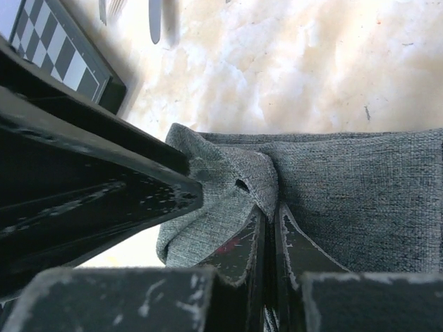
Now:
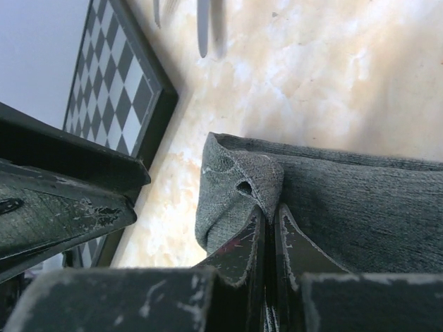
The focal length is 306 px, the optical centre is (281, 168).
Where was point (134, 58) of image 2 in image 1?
[76, 53]
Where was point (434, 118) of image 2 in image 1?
[376, 67]
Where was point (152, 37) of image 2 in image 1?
[95, 35]
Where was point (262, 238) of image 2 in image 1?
on the gripper
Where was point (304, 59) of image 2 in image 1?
[258, 36]
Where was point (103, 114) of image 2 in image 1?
hidden
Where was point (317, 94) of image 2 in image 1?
[271, 64]
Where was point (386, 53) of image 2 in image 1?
[331, 21]
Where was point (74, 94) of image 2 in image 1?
out of view
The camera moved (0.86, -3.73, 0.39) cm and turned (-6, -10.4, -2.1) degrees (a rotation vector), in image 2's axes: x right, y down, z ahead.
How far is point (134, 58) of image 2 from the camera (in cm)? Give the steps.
Match in image 1: (76, 53)
Lens distortion: small
Without the rotation = (76, 53) rotated by (6, 10.4, 2.1) degrees = (146, 22)
Parallax in y = 22 − 58 = -36 px
Pixels from centre = 22 − 168 = -146 px
Depth = (focal length × move down − pixels from centre × move ahead) ÷ parallax = (306 × (-3.73) − (-146) × 0.39) ÷ (-36) = (-1141.38 − (-56.94)) ÷ (-36) = -1084.44 ÷ (-36) = 30.1 cm
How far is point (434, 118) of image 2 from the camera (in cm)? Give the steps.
Match in image 1: (376, 67)
Lens distortion: small
Without the rotation = (376, 67) rotated by (6, 10.4, 2.1) degrees = (452, 25)
Parallax in y = 25 − 118 = -93 px
Pixels from centre = 25 − 168 = -143 px
Depth = (focal length × move down − pixels from centre × move ahead) ÷ parallax = (306 × (-3.73) − (-143) × 0.39) ÷ (-93) = (-1141.38 − (-55.77)) ÷ (-93) = -1085.61 ÷ (-93) = 11.7 cm
